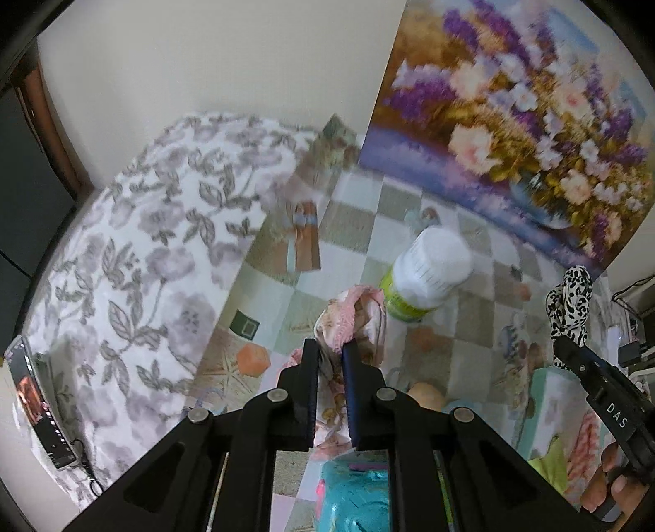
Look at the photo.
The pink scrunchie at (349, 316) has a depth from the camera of 13 cm.
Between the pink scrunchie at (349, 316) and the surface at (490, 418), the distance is 25 cm.
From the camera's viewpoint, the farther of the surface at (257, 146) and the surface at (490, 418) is the surface at (257, 146).
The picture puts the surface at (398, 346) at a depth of 24 cm.
